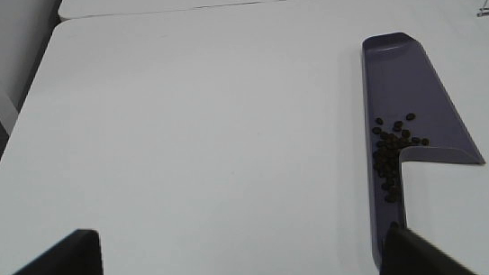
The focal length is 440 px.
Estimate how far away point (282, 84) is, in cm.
57.7
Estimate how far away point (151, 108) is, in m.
0.560
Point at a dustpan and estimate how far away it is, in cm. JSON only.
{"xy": [405, 100], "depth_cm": 54.3}
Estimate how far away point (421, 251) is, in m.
0.103
